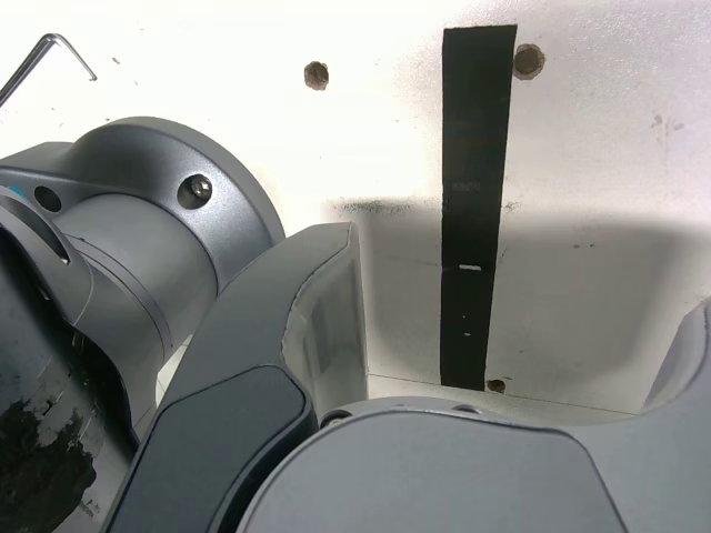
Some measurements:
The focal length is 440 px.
Distance of pixel (520,128) relative to pixel (204,98), in centimetres? Estimated: 10.9 centimeters.
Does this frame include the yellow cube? no
Quick check: how far is pixel (68,351) from pixel (453,469), in centimetres? I get 10.6 centimeters.
